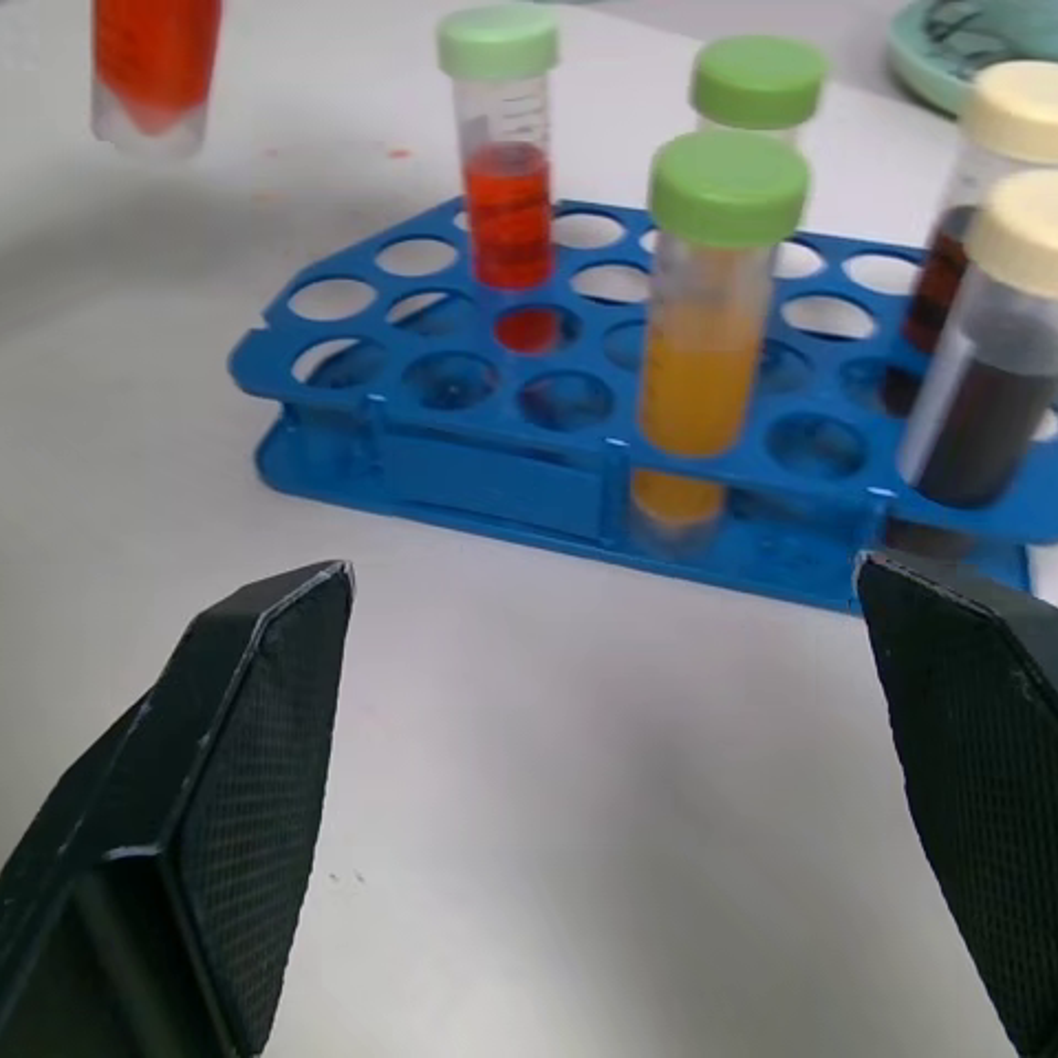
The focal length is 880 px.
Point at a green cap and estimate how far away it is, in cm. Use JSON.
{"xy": [757, 82], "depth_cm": 21.9}
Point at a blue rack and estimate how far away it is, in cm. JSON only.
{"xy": [413, 417], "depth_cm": 24.1}
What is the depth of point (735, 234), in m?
0.18
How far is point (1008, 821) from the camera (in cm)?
7.1
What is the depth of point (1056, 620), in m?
0.07
